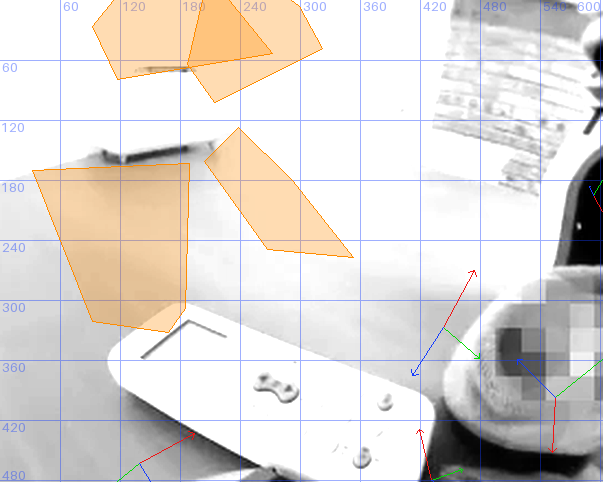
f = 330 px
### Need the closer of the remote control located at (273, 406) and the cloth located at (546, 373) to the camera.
The cloth.

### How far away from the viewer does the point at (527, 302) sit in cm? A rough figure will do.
Approx. 8cm.

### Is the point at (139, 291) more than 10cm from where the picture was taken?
Yes.

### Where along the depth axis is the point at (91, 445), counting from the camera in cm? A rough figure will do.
Approx. 10cm.

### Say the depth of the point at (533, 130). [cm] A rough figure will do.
Approx. 126cm.

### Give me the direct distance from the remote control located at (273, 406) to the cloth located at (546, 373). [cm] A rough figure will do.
Approx. 9cm.

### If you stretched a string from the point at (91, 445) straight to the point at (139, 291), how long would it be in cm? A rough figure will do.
Approx. 11cm.

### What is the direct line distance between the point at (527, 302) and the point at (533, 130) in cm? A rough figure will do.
Approx. 159cm.

